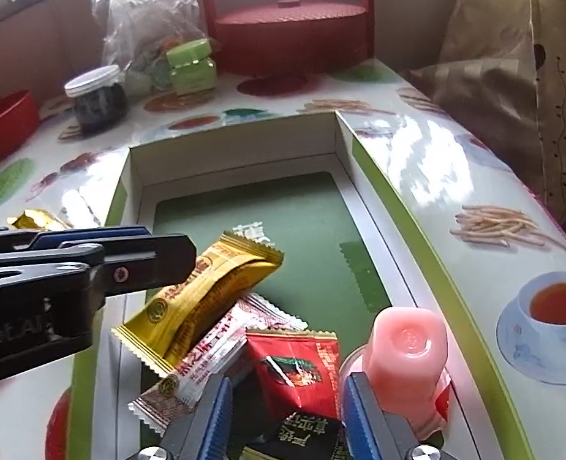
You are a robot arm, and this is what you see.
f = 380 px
Q1. How far does point [386, 269] lie from the point of view of this shot? Tell me briefly.
A1. Close to 185 mm.

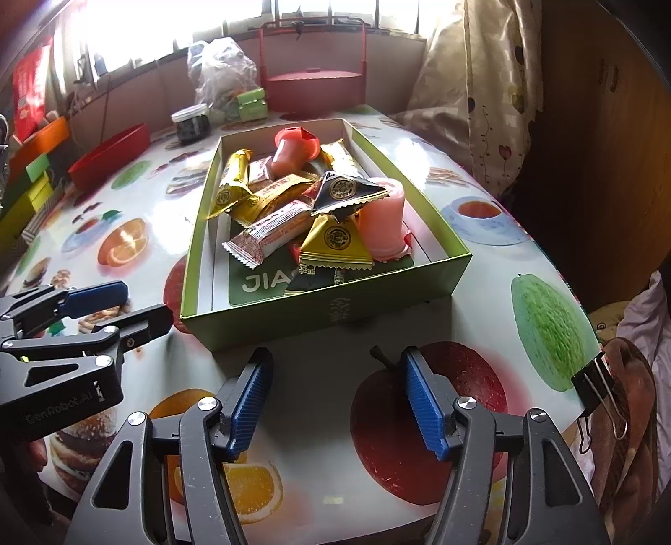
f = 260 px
Q2. How far does point [364, 213] lie from the point of view of this shot? Tell me briefly.
A2. Close to 147 mm.

